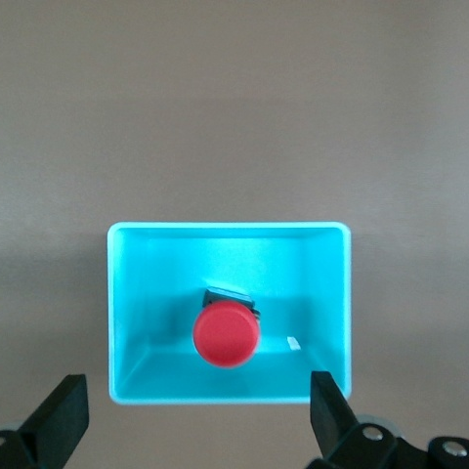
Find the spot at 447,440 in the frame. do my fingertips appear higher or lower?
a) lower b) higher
b
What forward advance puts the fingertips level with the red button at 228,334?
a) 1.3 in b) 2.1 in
b
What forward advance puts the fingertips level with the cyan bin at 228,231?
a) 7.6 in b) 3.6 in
b
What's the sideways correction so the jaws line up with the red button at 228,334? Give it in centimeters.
right by 1.2 cm
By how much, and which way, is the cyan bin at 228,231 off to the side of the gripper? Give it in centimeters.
right by 1.2 cm
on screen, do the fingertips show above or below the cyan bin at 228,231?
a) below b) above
a
